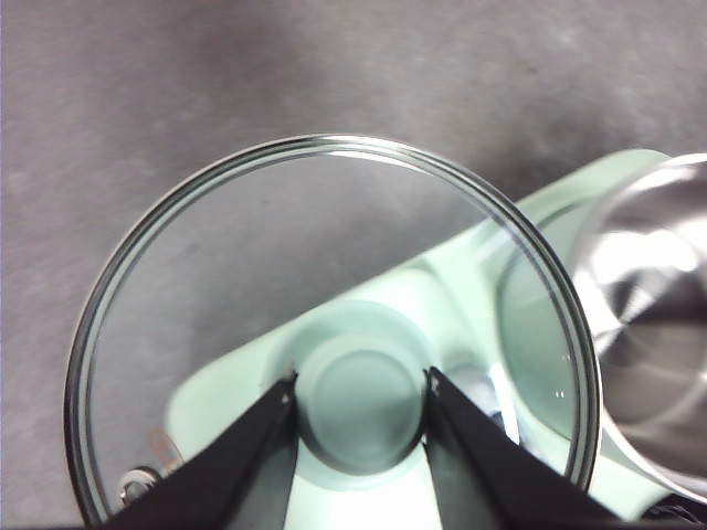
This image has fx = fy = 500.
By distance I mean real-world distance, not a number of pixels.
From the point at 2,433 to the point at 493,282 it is thirty-three centimetres.
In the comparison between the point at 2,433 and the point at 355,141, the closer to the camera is the point at 355,141.
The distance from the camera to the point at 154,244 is fourteen centimetres.
